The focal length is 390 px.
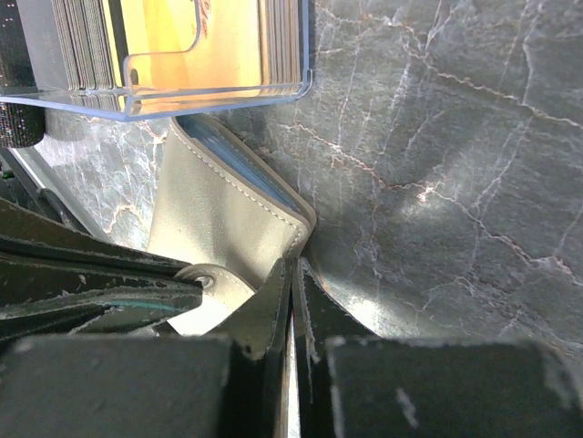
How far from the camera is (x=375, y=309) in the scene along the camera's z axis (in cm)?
13.6

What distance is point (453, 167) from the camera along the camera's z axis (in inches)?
4.11

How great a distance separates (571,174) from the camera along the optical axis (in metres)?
0.086

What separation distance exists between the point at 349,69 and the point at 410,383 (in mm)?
105

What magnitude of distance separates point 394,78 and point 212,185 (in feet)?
0.283

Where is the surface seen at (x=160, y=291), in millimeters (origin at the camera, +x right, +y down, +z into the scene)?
(-44, 25, 134)

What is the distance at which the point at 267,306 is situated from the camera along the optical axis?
0.095 meters

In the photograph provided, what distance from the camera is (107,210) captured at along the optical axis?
285 millimetres

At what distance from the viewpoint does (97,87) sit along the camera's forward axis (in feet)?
0.682

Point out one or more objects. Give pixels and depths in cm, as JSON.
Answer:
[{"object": "card holder", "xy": [217, 214], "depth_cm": 16.7}]

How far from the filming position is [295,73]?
4.86 inches

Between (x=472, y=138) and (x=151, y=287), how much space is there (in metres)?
0.108

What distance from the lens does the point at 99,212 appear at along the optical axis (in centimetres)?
29.8

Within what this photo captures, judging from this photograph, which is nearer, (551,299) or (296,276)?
(551,299)

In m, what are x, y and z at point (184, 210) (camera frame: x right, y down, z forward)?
(-0.049, -0.004, 0.181)

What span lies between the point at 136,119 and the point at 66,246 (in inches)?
1.96

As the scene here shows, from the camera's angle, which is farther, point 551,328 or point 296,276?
point 296,276

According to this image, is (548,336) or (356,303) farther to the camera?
(356,303)
